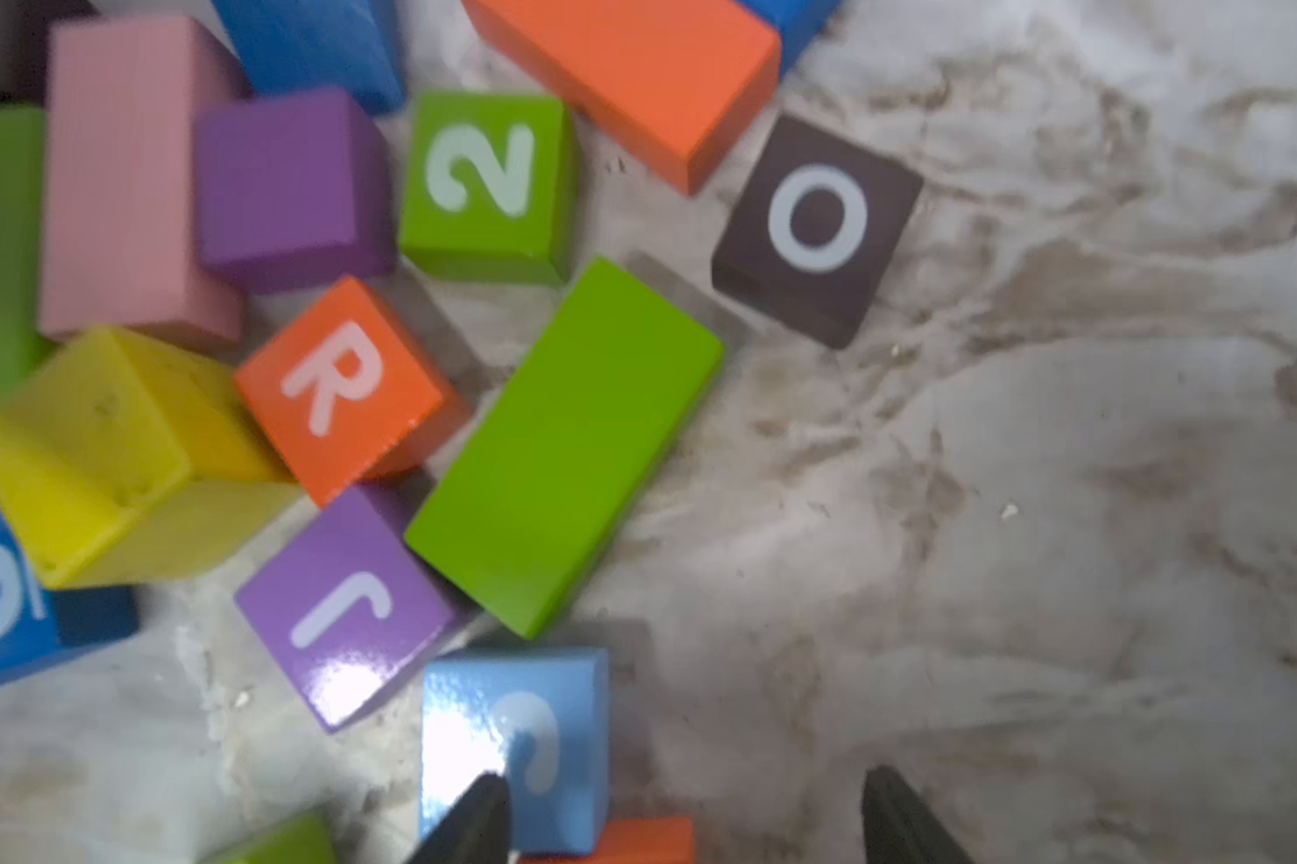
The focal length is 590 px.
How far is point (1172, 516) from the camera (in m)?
0.112
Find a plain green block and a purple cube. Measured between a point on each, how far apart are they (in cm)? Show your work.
Plain green block: at (522, 511), depth ≈ 10.3 cm
Purple cube: at (288, 157), depth ≈ 11.2 cm
Offset in the image plane ≈ 7.8 cm
Depth offset = 11.2 − 10.3 = 0.9 cm
Straight-line distance = √(offset in the image plane² + depth offset²) = √(7.8² + 0.9²) = 7.9 cm
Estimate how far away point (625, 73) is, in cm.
11.1
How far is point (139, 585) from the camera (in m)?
0.120
